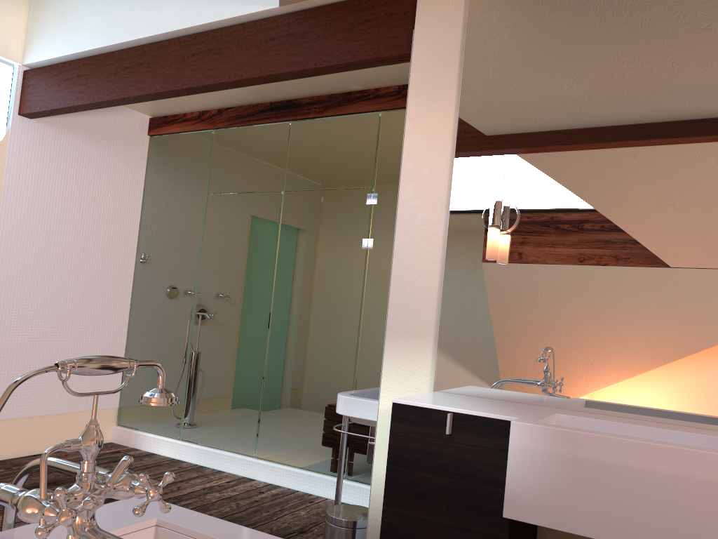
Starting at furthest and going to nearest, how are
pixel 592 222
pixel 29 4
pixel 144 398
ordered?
pixel 29 4, pixel 592 222, pixel 144 398

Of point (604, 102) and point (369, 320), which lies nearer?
point (604, 102)

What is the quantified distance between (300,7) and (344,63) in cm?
45

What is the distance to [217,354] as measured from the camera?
4.28 m

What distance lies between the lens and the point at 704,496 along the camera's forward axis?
1510mm

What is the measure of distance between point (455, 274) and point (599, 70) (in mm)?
866

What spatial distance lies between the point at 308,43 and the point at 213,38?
0.61 m

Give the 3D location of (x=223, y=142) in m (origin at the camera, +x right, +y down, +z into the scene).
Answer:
(-0.97, -1.09, 4.45)

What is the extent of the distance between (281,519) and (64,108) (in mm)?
2714

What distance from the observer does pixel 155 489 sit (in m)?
1.02

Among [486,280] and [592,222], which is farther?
[486,280]

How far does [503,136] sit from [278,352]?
2244mm

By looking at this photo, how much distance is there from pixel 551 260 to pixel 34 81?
3.43 meters

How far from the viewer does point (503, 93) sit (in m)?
2.33

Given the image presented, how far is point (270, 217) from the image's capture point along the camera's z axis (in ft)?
13.6

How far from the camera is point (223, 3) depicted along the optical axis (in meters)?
3.14

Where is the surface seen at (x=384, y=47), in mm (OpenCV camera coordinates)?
(109, -1052, 2649)

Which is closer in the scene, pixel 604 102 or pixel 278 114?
pixel 604 102

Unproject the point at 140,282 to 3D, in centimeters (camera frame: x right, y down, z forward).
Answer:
(-166, -9, 473)

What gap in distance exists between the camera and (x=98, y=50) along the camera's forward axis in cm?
364

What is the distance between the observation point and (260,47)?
2997 mm

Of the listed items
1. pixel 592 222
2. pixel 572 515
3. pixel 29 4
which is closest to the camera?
pixel 572 515

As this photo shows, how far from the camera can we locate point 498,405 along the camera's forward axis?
208 cm
